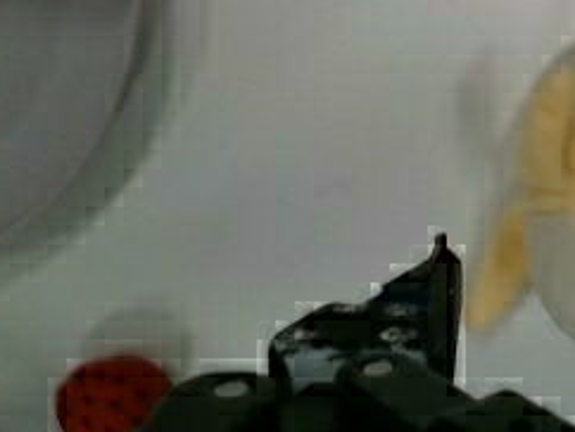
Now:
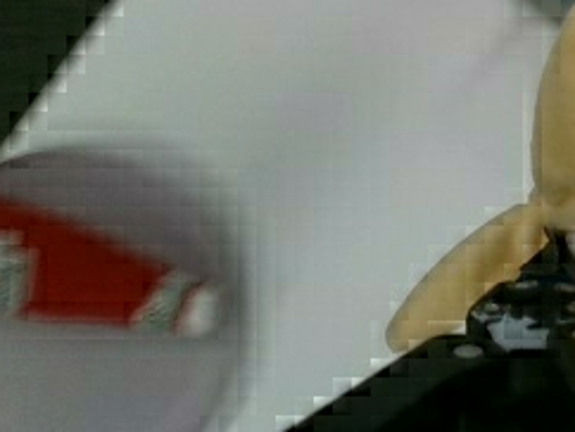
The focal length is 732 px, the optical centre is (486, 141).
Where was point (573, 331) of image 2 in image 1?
on the gripper
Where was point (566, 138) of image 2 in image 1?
moved
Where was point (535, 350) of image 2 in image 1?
on the gripper
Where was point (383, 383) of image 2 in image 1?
on the gripper
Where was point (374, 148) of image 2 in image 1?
out of view
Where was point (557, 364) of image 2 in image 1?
on the gripper
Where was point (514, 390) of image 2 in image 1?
on the gripper
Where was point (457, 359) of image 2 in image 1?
on the gripper
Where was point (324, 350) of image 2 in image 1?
out of view
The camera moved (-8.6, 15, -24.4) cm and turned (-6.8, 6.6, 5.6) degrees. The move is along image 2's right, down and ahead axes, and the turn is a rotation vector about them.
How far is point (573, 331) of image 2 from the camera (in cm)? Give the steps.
Same point in image 1: it moves with the camera, so can't triangulate
Depth by eye ≈ 11.3 cm
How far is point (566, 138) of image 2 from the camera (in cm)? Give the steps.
Same point in image 1: it moved, so can't triangulate
Depth by eye ≈ 15.4 cm
